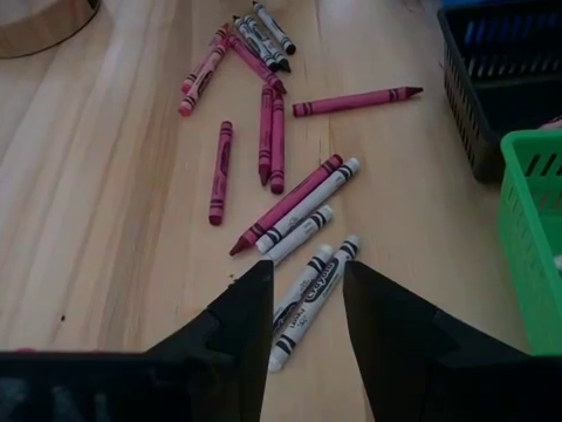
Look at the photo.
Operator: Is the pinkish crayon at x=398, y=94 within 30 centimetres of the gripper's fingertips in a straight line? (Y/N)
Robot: Y
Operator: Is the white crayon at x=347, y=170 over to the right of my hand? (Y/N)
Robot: Y
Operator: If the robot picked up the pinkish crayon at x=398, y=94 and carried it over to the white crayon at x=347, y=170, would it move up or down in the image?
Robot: down
